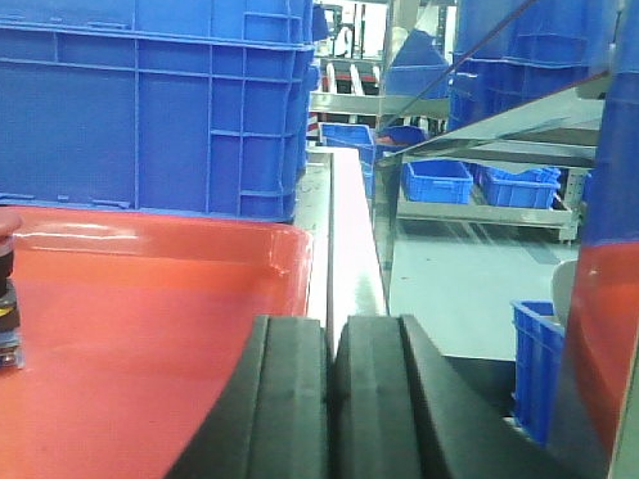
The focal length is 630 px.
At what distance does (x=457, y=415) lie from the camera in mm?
83

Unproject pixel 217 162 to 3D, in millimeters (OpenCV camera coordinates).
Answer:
(-91, -69, 565)

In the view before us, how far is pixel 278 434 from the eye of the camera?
3.19 inches

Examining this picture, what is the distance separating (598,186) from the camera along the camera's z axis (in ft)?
0.608

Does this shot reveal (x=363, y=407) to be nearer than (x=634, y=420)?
Yes

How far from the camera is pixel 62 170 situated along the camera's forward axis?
0.574m

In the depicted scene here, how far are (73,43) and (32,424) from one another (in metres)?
0.361

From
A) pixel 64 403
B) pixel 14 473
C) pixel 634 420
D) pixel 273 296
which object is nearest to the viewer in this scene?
pixel 634 420

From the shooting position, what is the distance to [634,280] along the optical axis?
0.162 m

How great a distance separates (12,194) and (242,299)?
0.287 m

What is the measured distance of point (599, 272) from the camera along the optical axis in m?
0.184

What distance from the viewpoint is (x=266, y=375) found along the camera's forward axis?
0.094m

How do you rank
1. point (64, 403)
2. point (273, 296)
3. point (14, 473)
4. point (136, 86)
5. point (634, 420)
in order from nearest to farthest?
point (634, 420) < point (14, 473) < point (64, 403) < point (273, 296) < point (136, 86)

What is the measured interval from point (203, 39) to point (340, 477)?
1.646ft

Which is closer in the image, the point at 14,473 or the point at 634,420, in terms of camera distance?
the point at 634,420

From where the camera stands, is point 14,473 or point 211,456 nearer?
point 211,456

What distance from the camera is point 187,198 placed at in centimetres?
57.7

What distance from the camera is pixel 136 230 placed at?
480 millimetres

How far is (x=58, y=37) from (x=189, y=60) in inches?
4.36

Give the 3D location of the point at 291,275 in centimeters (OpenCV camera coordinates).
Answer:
(-2.0, 2.6, 45.7)

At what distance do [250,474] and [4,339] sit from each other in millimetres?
284

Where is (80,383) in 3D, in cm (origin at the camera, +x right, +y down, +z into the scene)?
(-11.5, 6.9, 31.7)

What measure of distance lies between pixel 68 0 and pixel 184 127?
13.9 centimetres
